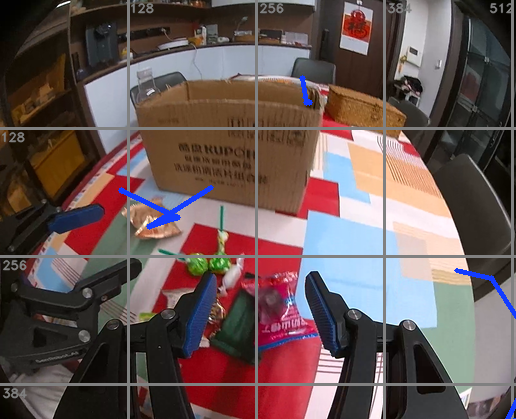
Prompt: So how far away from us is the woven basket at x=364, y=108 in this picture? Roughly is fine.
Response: 464 millimetres from the camera.

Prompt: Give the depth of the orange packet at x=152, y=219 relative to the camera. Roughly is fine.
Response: Roughly 223 millimetres.

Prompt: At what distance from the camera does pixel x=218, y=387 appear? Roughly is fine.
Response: Around 140 millimetres.

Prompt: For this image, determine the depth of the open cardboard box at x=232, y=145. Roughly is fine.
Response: It's 210 millimetres away.

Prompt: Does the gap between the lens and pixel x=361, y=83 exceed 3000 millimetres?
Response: no

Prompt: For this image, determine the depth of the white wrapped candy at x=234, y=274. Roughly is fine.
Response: Estimated at 204 millimetres.

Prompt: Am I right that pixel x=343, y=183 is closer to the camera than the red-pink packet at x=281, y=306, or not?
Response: no

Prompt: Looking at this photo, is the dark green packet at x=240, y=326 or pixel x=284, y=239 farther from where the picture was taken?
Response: That would be pixel x=284, y=239.

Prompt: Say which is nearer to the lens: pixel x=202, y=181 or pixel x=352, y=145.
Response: That's pixel x=202, y=181.

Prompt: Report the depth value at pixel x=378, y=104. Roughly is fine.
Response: I'd estimate 444 millimetres.

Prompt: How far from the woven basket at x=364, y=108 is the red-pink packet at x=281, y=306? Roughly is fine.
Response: That's roughly 591 millimetres.

